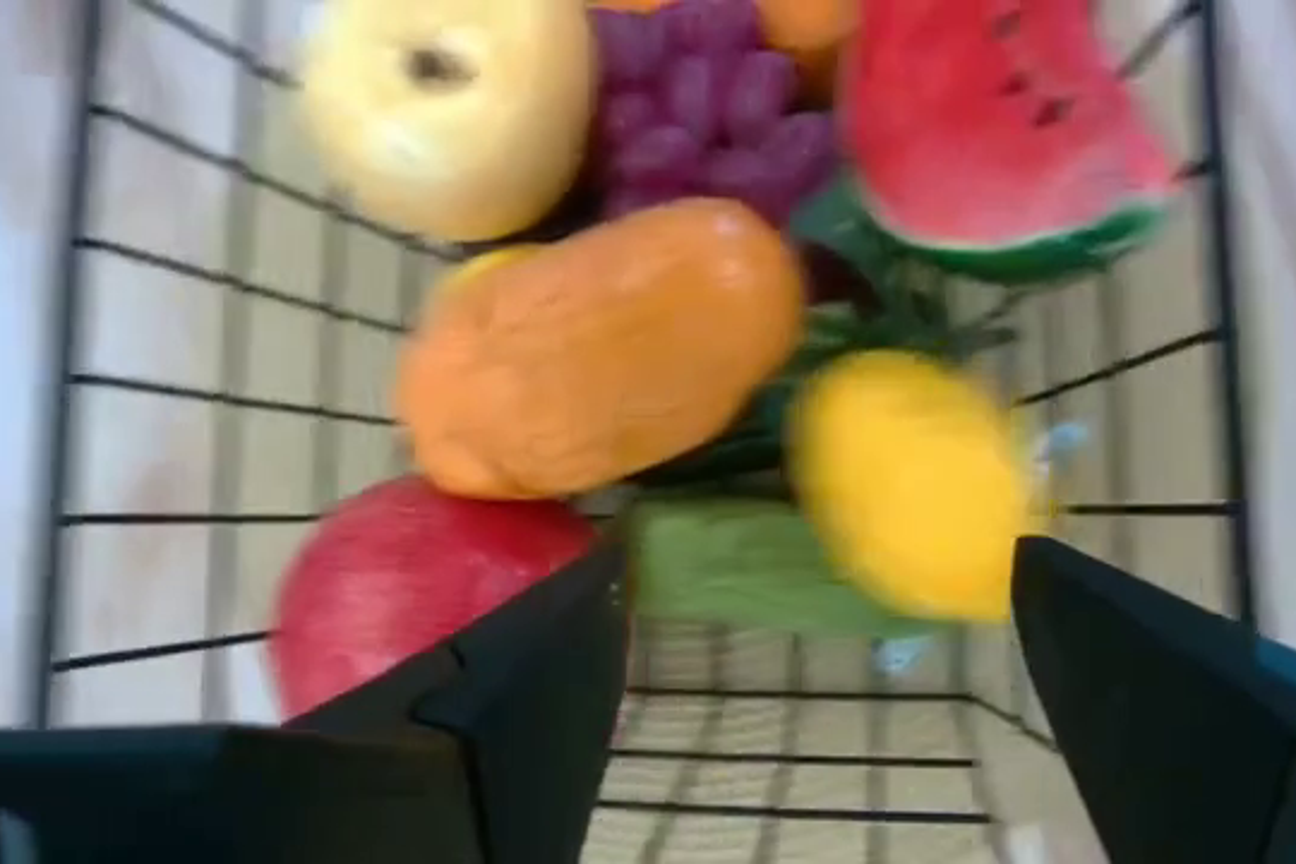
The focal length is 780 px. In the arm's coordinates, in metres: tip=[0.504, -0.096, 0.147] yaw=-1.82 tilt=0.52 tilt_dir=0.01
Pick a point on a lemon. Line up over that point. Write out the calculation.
Lemon: at (910, 481)
Going straight down, the gripper lands at: (842, 568)
Gap right in the picture ≈ 0.016 m
Gap up in the picture ≈ 0.019 m
Picture right, in the arm's axes = (cos(yaw), sin(yaw)) = (cos(-1.82), sin(-1.82)) = (-0.247, -0.969)
Picture up, in the arm's axes = (-sin(yaw), cos(yaw)) = (0.969, -0.247)
Move = gap right × picture right + gap up × picture up = 0.016 × (-0.247, -0.969) + 0.019 × (0.969, -0.247) = (0.014, -0.020) m
Goal = tip + move = (0.504, -0.096) + (0.014, -0.020) = (0.518, -0.116) m
Distance to move = √(0.014² + (-0.020)²) = 0.024 m
Lined up before the move (within 0.02 m)? 0.024 ≥ 0.02, so no
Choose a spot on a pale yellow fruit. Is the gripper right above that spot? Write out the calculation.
Pale yellow fruit: at (442, 109)
Going straight down, the gripper lands at: (842, 568)
Gap right in the picture ≈ -0.088 m
Gap up in the picture ≈ 0.104 m
Picture right, in the arm's axes = (cos(yaw), sin(yaw)) = (cos(-1.82), sin(-1.82)) = (-0.247, -0.969)
Picture up, in the arm's axes = (-sin(yaw), cos(yaw)) = (0.969, -0.247)
Move = gap right × picture right + gap up × picture up = -0.088 × (-0.247, -0.969) + 0.104 × (0.969, -0.247) = (0.123, 0.060) m
Goal = tip + move = (0.504, -0.096) + (0.123, 0.060) = (0.627, -0.036) m
Distance to move = √(0.123² + 0.060²) = 0.137 m
Lined up (within 0.02 m)? 0.137 ≥ 0.02, so no
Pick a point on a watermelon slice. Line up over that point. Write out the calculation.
Watermelon slice: at (994, 121)
Going straight down, the gripper lands at: (842, 568)
Gap right in the picture ≈ 0.034 m
Gap up in the picture ≈ 0.090 m
Picture right, in the arm's axes = (cos(yaw), sin(yaw)) = (cos(-1.82), sin(-1.82)) = (-0.247, -0.969)
Picture up, in the arm's axes = (-sin(yaw), cos(yaw)) = (0.969, -0.247)
Move = gap right × picture right + gap up × picture up = 0.034 × (-0.247, -0.969) + 0.090 × (0.969, -0.247) = (0.079, -0.055) m
Goal = tip + move = (0.504, -0.096) + (0.079, -0.055) = (0.583, -0.151) m
Distance to move = √(0.079² + (-0.055)²) = 0.096 m
Lined up before the move (within 0.02 m)? 0.096 ≥ 0.02, so no
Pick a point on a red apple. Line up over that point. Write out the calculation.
Red apple: at (421, 598)
Going straight down, the gripper lands at: (842, 568)
Gap right in the picture ≈ -0.089 m
Gap up in the picture ≈ -0.007 m
Picture right, in the arm's axes = (cos(yaw), sin(yaw)) = (cos(-1.82), sin(-1.82)) = (-0.247, -0.969)
Picture up, in the arm's axes = (-sin(yaw), cos(yaw)) = (0.969, -0.247)
Move = gap right × picture right + gap up × picture up = -0.089 × (-0.247, -0.969) + (-0.007) × (0.969, -0.247) = (0.015, 0.088) m
Goal = tip + move = (0.504, -0.096) + (0.015, 0.088) = (0.519, -0.008) m
Distance to move = √(0.015² + 0.088²) = 0.089 m
Lined up before the move (within 0.02 m)? 0.089 ≥ 0.02, so no
